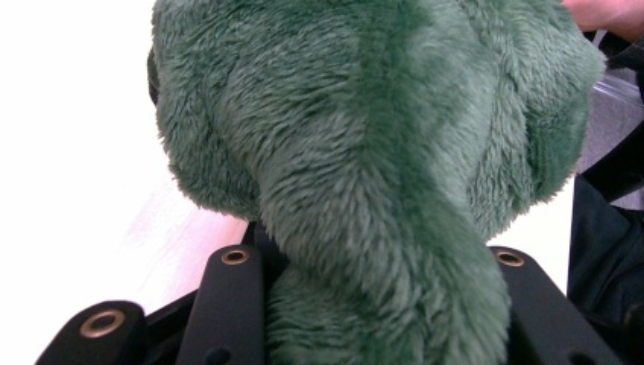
Operator: How far apart, point to point, are the surface at x=316, y=184 and the surface at x=58, y=79? Answer in a sentence.
Robot: The surface at x=316, y=184 and the surface at x=58, y=79 are 0.249 metres apart.
Operator: distance from camera to the surface at x=169, y=248? Answer in a sentence.
Robot: The range from the camera to the surface at x=169, y=248 is 0.200 metres.
Operator: By what amount is the surface at x=53, y=318 deeper than the surface at x=454, y=165? Answer in a sentence.
Robot: Along the optical axis, the surface at x=53, y=318 is offset behind the surface at x=454, y=165 by 0.106 metres.
Operator: How much distance separates the camera from the surface at x=23, y=99? Answer in a sentence.
Robot: The camera sees the surface at x=23, y=99 at a depth of 0.217 metres.
Operator: What distance separates the surface at x=483, y=53 from the camera? Answer in a sentence.
Robot: The range from the camera to the surface at x=483, y=53 is 0.080 metres.
